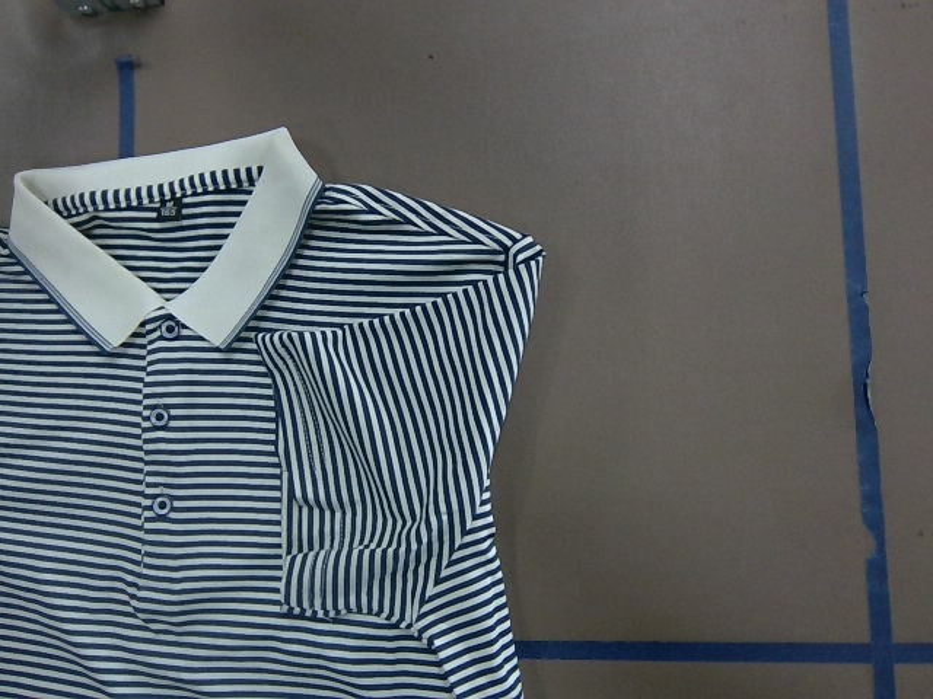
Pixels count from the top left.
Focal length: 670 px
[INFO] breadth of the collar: 10.1 cm
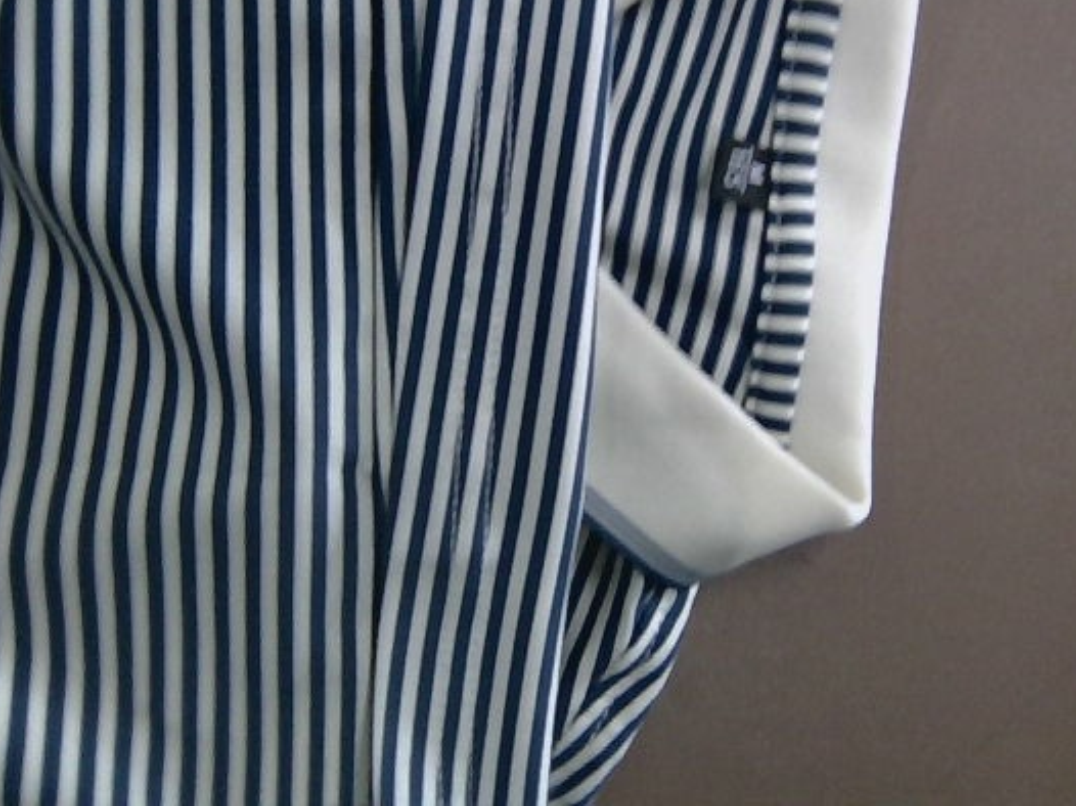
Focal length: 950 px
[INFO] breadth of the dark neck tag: 1.2 cm
